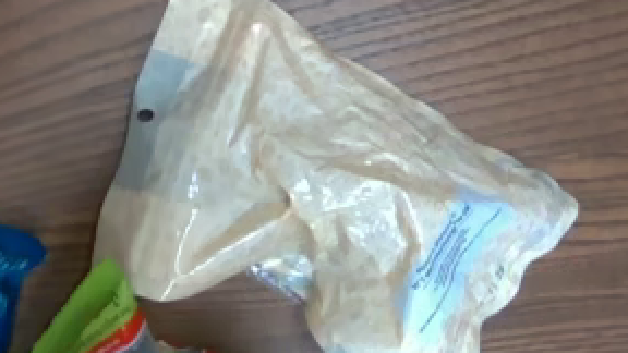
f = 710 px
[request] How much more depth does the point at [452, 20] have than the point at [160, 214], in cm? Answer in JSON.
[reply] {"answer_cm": 6.4}
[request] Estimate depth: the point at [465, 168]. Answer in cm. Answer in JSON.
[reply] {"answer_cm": 34.6}
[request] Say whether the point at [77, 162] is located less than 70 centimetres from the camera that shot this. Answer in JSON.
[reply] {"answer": true}
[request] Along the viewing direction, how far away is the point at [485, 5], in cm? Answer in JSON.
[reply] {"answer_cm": 37.2}
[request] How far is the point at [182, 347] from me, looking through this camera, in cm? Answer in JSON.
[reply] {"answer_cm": 34.9}
